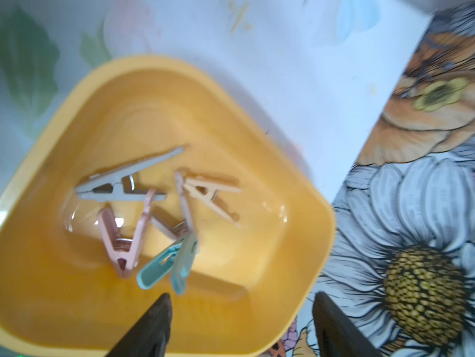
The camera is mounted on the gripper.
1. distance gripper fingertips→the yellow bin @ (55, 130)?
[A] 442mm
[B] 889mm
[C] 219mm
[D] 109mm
[D] 109mm
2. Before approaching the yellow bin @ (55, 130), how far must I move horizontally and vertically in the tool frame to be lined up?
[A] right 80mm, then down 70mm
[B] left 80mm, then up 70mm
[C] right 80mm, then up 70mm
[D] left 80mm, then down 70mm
[B] left 80mm, then up 70mm
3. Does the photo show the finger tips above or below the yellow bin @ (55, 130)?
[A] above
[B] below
[B] below
